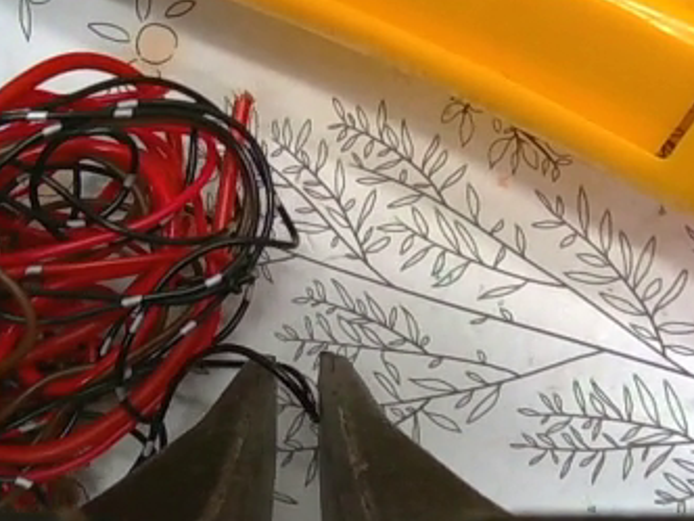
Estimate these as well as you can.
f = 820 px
pixel <352, 348> rearward offset from pixel <61, 227>: 3.2 cm
camera depth of pixel <147, 166>: 13.9 cm
depth of pixel <554, 344>: 15.8 cm
more remote of pixel <281, 296> and pixel <47, 419>: pixel <281, 296>
pixel <325, 114> distance from lens: 16.9 cm
